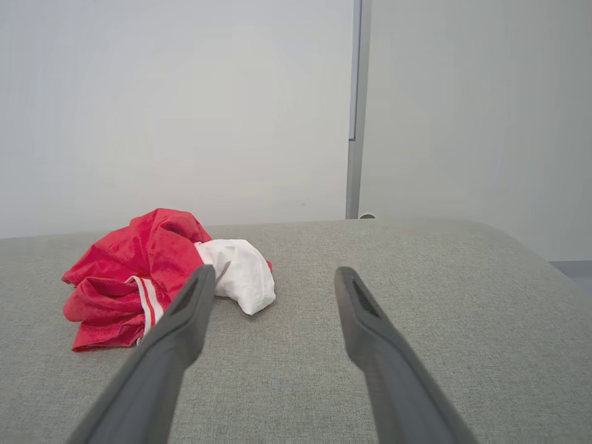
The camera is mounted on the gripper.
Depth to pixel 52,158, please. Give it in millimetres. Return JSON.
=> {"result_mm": 637}
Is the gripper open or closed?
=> The gripper is open, with a clear gap between its two fingers.
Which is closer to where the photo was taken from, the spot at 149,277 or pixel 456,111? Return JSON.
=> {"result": "spot at 149,277"}
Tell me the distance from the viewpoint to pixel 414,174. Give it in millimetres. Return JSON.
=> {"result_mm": 731}
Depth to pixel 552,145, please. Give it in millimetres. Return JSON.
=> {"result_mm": 717}
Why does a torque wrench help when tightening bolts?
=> It lets you tighten a bolt to a set torque, so it is neither too loose nor too tight.
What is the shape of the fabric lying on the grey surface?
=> An irregular, crumpled heap
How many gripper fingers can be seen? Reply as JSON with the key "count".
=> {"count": 2}
